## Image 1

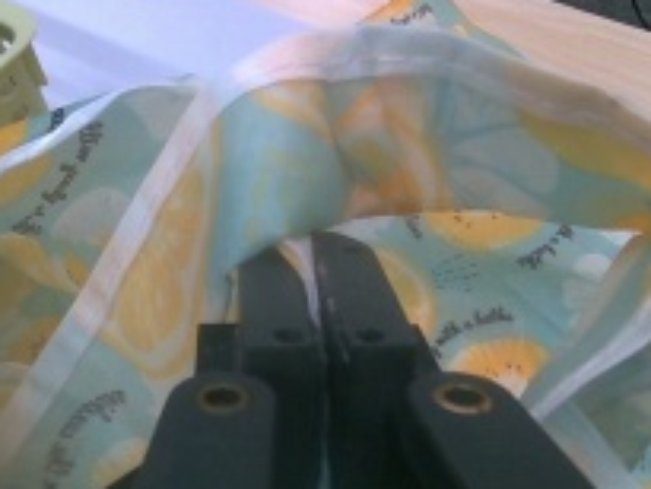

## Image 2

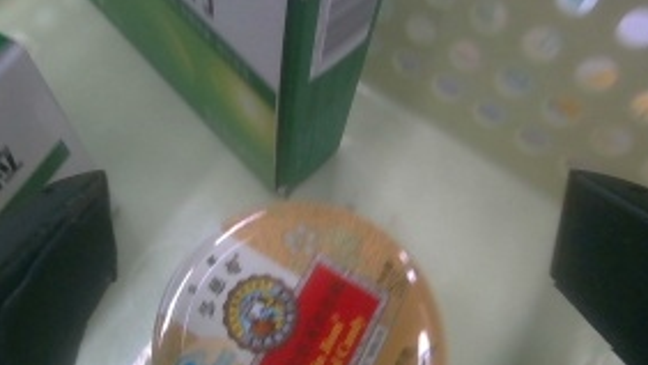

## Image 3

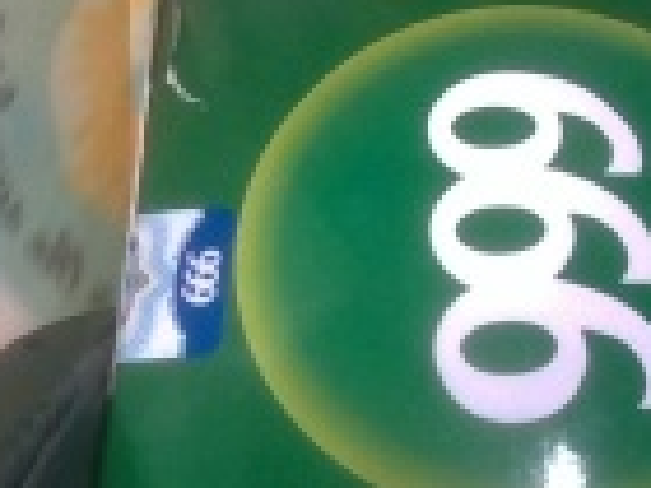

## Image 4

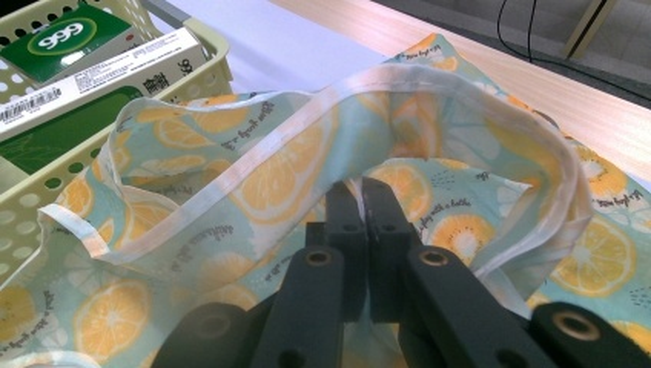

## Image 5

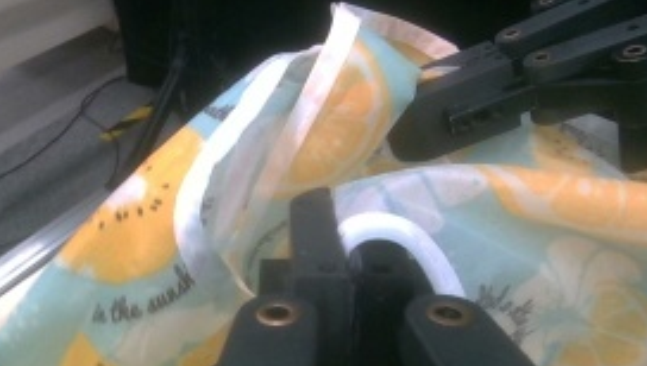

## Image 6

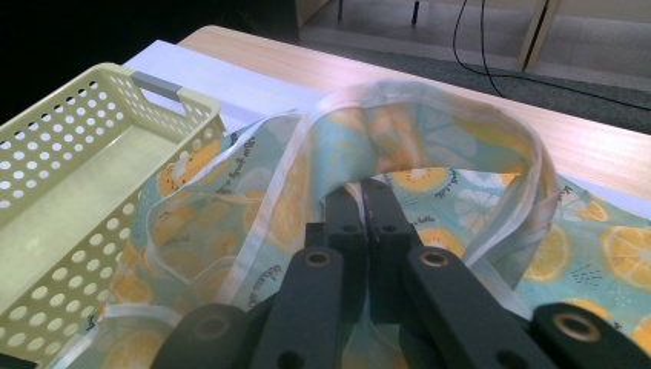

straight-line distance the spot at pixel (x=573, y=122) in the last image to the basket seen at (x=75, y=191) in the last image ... 55.4 cm
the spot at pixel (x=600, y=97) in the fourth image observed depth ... 31.7 cm
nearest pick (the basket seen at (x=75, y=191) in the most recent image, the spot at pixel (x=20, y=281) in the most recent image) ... the spot at pixel (x=20, y=281) in the most recent image
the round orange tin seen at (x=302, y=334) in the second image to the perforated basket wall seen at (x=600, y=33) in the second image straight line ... 10.1 cm
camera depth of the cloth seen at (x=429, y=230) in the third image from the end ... 23.6 cm
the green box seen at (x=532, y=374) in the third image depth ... 7.6 cm
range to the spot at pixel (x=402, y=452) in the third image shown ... 7.4 cm
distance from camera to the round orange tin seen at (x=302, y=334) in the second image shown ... 12.0 cm
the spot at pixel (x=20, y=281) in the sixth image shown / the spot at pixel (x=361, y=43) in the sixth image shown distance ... 169.6 cm
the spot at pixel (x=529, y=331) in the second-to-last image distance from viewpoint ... 13.6 cm
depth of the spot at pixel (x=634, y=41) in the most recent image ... 137.8 cm
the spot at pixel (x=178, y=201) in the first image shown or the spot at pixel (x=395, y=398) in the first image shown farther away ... the spot at pixel (x=178, y=201) in the first image shown
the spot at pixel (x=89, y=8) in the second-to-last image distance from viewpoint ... 159.1 cm
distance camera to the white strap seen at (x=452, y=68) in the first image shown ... 11.5 cm
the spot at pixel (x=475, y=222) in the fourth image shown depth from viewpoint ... 23.4 cm
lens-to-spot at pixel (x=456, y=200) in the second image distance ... 16.9 cm
